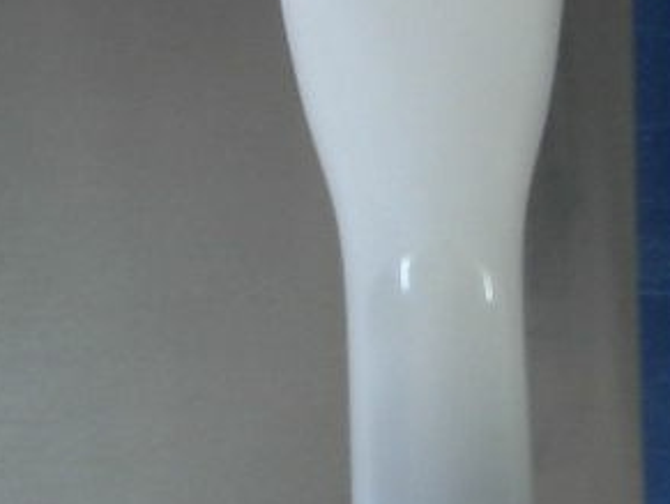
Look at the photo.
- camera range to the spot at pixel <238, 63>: 22.7cm
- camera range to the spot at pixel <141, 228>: 23.5cm
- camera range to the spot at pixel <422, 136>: 13.6cm
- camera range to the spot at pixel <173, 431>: 24.5cm
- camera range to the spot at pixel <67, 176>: 23.3cm
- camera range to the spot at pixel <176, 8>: 22.5cm
